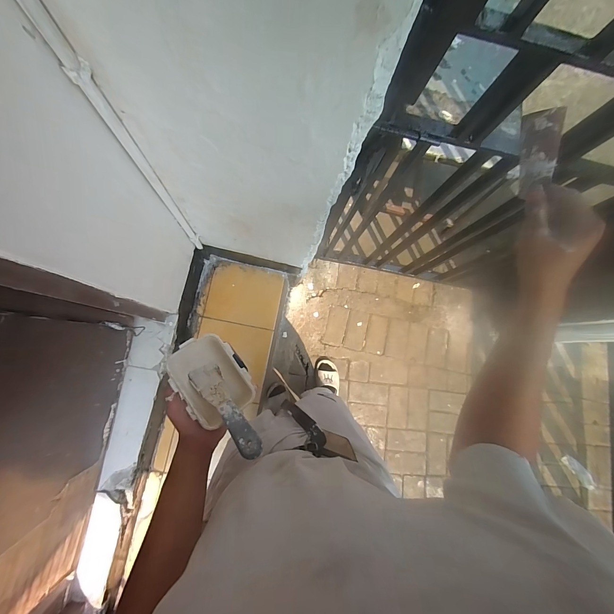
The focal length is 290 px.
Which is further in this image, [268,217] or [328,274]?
[328,274]

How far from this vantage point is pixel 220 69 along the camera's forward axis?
1.230ft

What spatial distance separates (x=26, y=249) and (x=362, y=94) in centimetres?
51.7

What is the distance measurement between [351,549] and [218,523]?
6.98 inches

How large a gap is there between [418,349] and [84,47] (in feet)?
5.146

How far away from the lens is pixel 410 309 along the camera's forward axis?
1.587 meters

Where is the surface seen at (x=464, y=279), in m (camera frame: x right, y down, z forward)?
(0.861, -0.151, 1.611)

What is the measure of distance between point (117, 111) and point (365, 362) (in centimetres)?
132.4

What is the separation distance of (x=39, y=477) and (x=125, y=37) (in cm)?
85.0

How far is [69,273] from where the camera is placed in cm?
53.1

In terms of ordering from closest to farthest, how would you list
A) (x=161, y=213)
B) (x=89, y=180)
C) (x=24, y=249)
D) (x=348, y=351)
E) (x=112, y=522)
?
(x=24, y=249) → (x=89, y=180) → (x=161, y=213) → (x=112, y=522) → (x=348, y=351)

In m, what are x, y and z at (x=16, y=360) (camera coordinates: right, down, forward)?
(-0.541, 0.100, 0.548)

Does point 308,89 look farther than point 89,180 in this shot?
No

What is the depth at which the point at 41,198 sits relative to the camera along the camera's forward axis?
0.432 meters

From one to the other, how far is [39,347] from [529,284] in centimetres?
85.4

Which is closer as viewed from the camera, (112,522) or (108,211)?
(108,211)

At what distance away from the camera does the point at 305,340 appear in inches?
58.42

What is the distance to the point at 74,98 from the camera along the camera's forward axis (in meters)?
0.428

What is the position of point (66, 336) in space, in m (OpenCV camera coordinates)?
(-0.544, 0.067, 0.667)

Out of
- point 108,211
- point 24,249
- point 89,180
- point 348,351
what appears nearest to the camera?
point 24,249

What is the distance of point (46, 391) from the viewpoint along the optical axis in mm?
637

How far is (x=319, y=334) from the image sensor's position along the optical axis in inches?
58.98

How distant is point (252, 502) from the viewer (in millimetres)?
332
